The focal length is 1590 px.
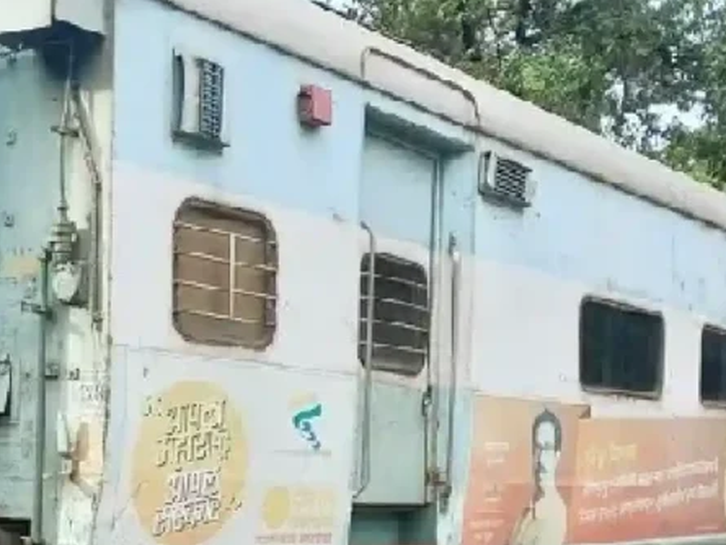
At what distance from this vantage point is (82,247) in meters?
5.15

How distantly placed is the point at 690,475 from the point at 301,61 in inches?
175

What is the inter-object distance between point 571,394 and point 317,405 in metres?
2.39

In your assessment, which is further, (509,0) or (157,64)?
(509,0)

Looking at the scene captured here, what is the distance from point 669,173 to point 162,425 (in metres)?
5.23

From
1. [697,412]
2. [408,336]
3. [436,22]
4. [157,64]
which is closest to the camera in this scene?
[157,64]

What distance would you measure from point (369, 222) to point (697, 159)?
12.3 metres

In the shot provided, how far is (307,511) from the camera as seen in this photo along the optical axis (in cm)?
597

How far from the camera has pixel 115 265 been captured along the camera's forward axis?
202 inches

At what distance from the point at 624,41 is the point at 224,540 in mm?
11726

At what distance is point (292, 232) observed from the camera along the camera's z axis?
6.05 metres

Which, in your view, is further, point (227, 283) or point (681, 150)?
point (681, 150)

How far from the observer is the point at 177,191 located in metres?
5.45

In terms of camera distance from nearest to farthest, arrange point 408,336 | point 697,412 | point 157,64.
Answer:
point 157,64, point 408,336, point 697,412

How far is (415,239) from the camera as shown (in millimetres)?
7077

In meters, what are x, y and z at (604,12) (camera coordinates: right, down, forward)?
(2.47, -2.66, 16.43)

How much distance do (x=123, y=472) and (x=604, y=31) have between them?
39.7 ft

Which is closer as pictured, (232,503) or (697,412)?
(232,503)

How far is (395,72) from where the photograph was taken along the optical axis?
689 centimetres

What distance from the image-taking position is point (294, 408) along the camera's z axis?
5942 millimetres

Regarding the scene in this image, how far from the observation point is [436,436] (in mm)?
7007

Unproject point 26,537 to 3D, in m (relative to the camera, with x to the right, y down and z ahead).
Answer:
(-1.10, 0.87, 5.18)

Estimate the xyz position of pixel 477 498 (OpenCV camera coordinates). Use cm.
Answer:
(52, 102, 722)
